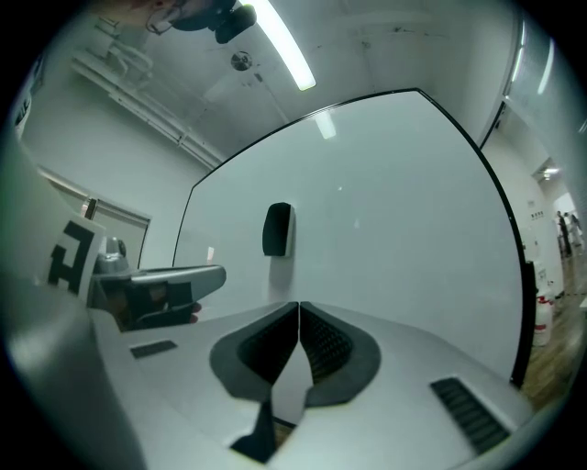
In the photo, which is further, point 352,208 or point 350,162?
point 350,162

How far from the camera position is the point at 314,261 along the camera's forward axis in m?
0.25

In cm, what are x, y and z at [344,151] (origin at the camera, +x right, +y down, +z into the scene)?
(11.5, -19.7, 28.9)

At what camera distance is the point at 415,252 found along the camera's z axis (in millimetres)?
175

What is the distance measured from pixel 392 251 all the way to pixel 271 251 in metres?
0.21

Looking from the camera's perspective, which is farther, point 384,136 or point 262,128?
point 262,128

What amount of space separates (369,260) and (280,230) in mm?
166

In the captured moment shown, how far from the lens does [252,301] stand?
282mm

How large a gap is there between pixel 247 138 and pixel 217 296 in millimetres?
2779

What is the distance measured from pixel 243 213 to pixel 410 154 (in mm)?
435

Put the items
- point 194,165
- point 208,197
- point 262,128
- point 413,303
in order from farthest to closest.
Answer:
point 262,128 → point 194,165 → point 208,197 → point 413,303

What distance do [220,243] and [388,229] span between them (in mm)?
431

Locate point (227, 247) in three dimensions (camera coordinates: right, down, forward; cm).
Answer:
(-19.9, 3.8, 37.5)

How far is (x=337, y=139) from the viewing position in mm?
310

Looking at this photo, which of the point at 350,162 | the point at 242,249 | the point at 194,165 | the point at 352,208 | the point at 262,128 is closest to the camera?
the point at 352,208

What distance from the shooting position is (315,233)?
0.861 feet

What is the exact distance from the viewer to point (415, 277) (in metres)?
0.17

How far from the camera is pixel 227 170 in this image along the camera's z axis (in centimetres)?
54.2

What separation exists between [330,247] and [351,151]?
0.745 feet

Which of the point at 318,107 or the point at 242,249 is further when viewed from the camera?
the point at 318,107

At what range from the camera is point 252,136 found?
85.53 inches

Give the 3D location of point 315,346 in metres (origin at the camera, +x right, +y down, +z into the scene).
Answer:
(0.014, 0.080, 0.082)

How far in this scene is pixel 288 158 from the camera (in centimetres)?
37.0
